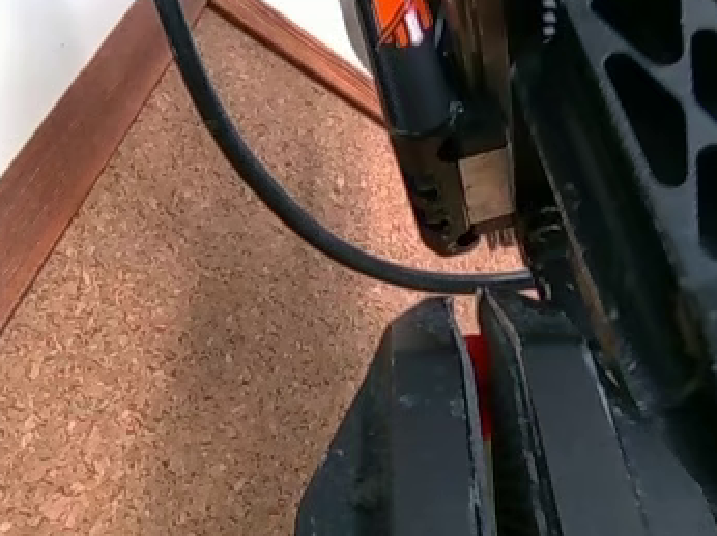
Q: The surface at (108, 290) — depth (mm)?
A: 180
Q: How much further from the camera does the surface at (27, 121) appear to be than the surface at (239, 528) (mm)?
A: 26
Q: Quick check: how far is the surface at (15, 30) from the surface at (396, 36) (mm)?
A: 135
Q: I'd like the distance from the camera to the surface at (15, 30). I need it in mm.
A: 209
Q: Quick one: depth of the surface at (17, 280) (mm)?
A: 167
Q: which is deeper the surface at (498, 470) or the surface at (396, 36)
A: surface at (396, 36)
